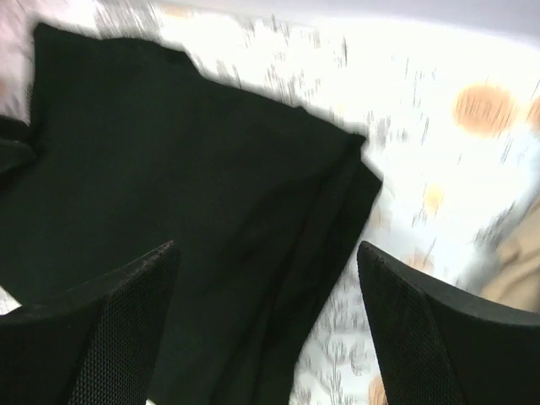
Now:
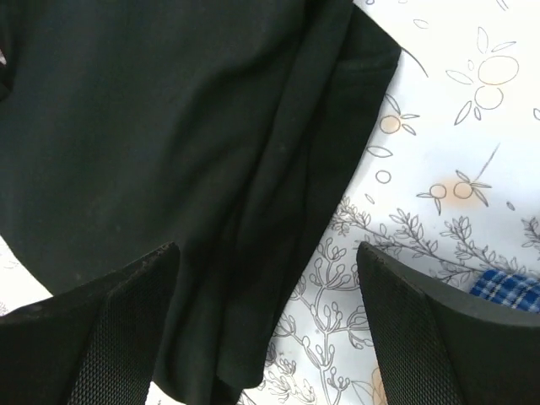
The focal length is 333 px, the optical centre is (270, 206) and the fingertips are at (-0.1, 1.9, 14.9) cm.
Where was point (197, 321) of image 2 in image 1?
[238, 365]
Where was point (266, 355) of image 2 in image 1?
[291, 386]
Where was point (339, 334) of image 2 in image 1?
[344, 366]
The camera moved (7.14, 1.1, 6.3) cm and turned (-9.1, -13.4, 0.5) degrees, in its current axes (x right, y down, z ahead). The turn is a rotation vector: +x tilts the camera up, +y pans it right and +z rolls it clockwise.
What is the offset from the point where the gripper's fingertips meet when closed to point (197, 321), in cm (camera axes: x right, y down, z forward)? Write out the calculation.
Same point in image 1: (238, 365)
Lens distortion: small
Corrected for the turn = (238, 365) rotated by (9.1, 13.4, -0.5) degrees = (317, 305)
Shift in x = 317 - 197 = 120 px
Pixels from centre = 317 - 270 = 47 px
Depth = (focal length · move right - pixels from centre · move ahead) / shift = (333 · 7.14 - 47 · 6.3) / 120 = (2377.62 - 296.1) / 120 = 2081.52 / 120 = 17.3 cm
Right of the camera = (x - centre x) · depth / focal length = (197 - 270) · 17.3 / 333 = -3.8 cm
Down from the camera = (y - centre y) · depth / focal length = (321 - 206) · 17.3 / 333 = 6.0 cm
Offset = (right, down, depth) - fingertips = (-3.8, 6.0, 17.3) - (-0.1, 1.9, 14.9) = (-3.7, 4.1, 2.4) cm
Between the fingers? no
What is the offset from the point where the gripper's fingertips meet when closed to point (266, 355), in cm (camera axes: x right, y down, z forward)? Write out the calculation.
Same point in image 1: (291, 386)
Lens distortion: small
Corrected for the turn = (291, 386) rotated by (9.1, 13.4, -0.5) degrees = (369, 328)
Shift in x = 369 - 266 = 103 px
Pixels from centre = 369 - 270 = 99 px
Depth = (focal length · move right - pixels from centre · move ahead) / shift = (333 · 7.14 - 99 · 6.3) / 103 = (2377.62 - 623.7) / 103 = 1753.92 / 103 = 17.0 cm
Right of the camera = (x - centre x) · depth / focal length = (266 - 270) · 17.0 / 333 = -0.2 cm
Down from the camera = (y - centre y) · depth / focal length = (355 - 206) · 17.0 / 333 = 7.6 cm
Offset = (right, down, depth) - fingertips = (-0.2, 7.6, 17.0) - (-0.1, 1.9, 14.9) = (-0.1, 5.7, 2.1) cm
Between the fingers? no
